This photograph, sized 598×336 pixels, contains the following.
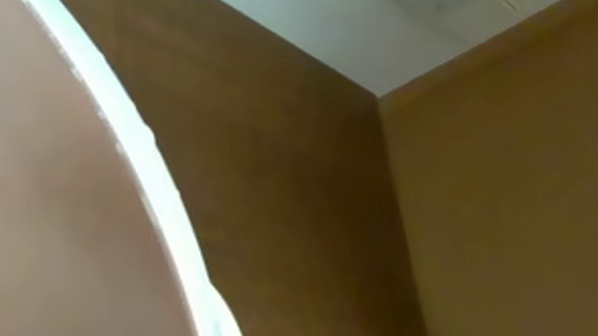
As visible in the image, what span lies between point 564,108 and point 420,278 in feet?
0.843

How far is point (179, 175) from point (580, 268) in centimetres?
44.1

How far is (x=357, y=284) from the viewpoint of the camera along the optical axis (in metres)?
0.718

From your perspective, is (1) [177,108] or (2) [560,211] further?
(2) [560,211]

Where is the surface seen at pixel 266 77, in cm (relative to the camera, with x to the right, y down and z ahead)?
(-3.8, -10.0, 73.7)

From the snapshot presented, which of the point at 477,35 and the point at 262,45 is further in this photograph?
the point at 477,35

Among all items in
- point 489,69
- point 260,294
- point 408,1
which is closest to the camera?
point 260,294

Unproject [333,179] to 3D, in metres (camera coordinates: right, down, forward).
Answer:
(0.037, 0.013, 0.763)

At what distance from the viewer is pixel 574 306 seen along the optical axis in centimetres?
71.7

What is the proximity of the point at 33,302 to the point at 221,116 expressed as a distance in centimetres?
52.8

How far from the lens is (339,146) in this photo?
0.807 metres

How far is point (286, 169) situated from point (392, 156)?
247 millimetres

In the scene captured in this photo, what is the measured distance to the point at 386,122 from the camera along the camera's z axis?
92.2 cm

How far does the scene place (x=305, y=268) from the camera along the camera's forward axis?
0.652m

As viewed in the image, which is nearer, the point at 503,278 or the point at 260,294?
the point at 260,294

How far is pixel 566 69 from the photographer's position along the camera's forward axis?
80.0 cm

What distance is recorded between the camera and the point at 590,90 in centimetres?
77.5

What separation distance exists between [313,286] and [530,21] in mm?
443

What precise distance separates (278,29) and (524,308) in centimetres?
41.8

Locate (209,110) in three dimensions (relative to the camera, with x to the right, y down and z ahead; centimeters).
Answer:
(-8.8, -5.6, 63.2)

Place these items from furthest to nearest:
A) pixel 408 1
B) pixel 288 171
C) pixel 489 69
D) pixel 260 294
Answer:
pixel 489 69
pixel 408 1
pixel 288 171
pixel 260 294

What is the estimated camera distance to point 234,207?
603 mm

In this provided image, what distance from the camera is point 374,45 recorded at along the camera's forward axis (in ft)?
2.766
